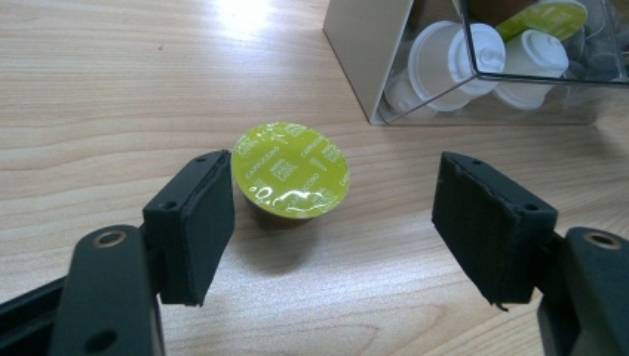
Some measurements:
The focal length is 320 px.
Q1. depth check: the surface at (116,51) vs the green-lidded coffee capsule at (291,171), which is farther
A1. the surface at (116,51)

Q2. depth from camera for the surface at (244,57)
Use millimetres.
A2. 240 mm

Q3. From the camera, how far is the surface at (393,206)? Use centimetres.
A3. 19.1 cm

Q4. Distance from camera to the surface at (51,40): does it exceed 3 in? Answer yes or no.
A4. yes

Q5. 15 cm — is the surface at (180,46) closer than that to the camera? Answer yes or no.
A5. no

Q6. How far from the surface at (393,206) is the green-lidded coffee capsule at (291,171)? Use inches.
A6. 3.1 in

